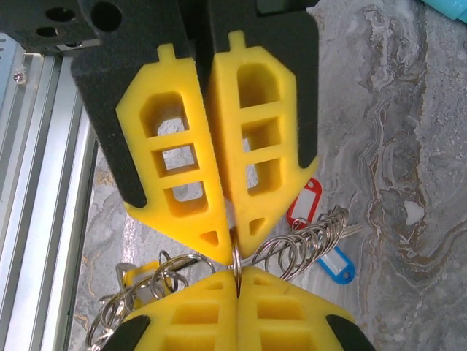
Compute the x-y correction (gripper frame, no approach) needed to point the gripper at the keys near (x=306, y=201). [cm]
In the end effector's frame, pointing the fingers straight at the keys near (x=306, y=201) calls for a shift of 6.4 cm right and 5.8 cm down.
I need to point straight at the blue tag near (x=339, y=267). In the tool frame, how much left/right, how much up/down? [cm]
Aligning the claw with the blue tag near (x=339, y=267) in the gripper frame takes 8.6 cm right and 9.6 cm down.
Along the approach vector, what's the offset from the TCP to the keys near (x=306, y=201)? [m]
The keys near (x=306, y=201) is 0.152 m ahead.
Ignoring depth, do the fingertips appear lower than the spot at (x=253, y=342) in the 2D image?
No.
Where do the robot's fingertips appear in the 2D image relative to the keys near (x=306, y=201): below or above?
In the 2D image, the robot's fingertips are below the keys near (x=306, y=201).
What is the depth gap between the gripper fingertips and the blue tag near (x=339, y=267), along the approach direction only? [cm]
11.0 cm more.
